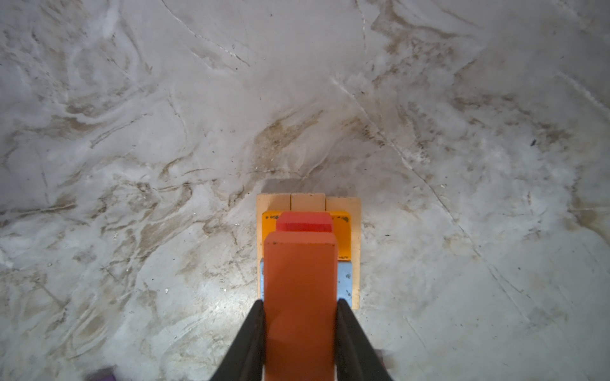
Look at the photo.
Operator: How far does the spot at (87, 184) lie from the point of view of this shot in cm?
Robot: I'd estimate 17.5 centimeters.
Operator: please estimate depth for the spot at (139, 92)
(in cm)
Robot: Roughly 16.8 centimeters.
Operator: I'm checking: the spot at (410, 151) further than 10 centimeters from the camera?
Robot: Yep
